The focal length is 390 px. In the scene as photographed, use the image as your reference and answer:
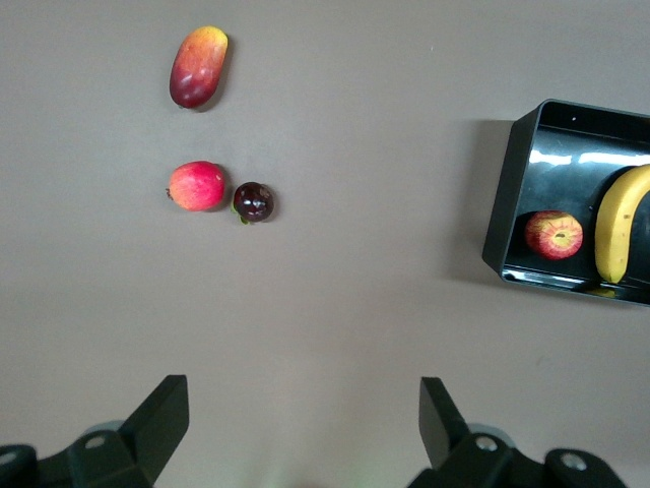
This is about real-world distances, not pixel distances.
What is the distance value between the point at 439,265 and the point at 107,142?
567mm

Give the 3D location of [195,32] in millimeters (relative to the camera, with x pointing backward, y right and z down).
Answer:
(-553, -188, -306)

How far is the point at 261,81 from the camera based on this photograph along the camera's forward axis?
1.965ft

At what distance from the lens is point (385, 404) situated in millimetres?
673

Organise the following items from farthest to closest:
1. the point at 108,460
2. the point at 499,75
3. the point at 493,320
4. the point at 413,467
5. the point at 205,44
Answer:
the point at 413,467, the point at 493,320, the point at 499,75, the point at 205,44, the point at 108,460

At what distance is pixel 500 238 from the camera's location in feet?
1.82

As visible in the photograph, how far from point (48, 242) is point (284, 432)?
20.34 inches

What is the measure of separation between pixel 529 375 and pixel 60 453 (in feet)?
2.30

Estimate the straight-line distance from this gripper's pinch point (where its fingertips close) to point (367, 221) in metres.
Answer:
0.48

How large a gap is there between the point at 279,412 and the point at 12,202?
568 mm

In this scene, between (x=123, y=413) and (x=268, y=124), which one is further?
(x=123, y=413)

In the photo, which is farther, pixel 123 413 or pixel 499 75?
pixel 123 413

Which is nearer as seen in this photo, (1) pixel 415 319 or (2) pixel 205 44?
(2) pixel 205 44

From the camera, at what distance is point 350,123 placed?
1.979 feet

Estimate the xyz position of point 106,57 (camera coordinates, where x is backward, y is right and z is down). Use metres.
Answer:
(-0.603, -0.344, -0.295)

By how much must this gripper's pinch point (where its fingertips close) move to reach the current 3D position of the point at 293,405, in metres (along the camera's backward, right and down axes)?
(-0.517, -0.051, 0.210)

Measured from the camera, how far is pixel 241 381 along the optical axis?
0.68 meters

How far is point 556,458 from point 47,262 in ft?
2.54

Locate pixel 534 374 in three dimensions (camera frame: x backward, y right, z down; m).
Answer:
(-0.653, 0.345, 0.211)

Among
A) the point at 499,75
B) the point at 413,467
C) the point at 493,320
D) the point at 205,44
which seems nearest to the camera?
the point at 205,44

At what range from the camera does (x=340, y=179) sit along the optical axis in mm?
617

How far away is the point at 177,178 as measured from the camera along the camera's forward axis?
0.56m

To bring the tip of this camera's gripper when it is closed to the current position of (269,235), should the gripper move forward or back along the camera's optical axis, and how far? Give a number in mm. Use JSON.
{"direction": "forward", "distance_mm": 472}

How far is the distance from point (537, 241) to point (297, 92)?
419 mm

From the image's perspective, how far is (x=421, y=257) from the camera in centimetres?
63.2

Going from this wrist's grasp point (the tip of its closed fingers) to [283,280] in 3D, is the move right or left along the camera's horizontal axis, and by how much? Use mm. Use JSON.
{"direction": "left", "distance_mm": 62}

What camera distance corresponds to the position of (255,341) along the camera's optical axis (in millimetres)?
666
